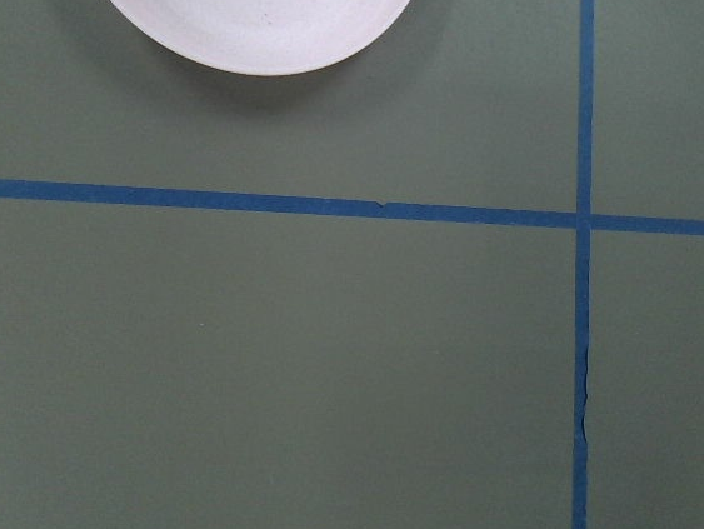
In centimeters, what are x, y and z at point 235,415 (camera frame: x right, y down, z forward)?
(-6.7, 8.7, 33.4)

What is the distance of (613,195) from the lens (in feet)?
1.254

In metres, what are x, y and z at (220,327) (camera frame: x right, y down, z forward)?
(-0.076, 0.036, 0.334)

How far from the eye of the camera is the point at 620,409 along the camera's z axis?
37.9cm

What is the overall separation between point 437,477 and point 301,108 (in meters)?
0.238

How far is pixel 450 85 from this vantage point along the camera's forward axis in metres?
0.363

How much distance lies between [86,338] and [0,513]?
104mm

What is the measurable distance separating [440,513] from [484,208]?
19.0 cm

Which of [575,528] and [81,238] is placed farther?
[575,528]

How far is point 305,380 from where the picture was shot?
13.46 inches

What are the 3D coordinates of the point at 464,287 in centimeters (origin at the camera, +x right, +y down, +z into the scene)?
(7.0, 1.4, 36.2)

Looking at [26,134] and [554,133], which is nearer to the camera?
[26,134]

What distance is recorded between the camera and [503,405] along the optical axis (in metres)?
0.364

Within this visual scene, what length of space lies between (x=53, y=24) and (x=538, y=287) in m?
0.325

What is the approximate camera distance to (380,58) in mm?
355

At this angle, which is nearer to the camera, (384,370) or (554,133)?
(384,370)

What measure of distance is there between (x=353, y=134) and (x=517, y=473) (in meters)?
0.234

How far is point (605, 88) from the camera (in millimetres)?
383

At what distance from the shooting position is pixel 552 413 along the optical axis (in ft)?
1.214

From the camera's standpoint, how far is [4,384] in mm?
312

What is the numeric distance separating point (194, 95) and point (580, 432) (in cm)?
31.6
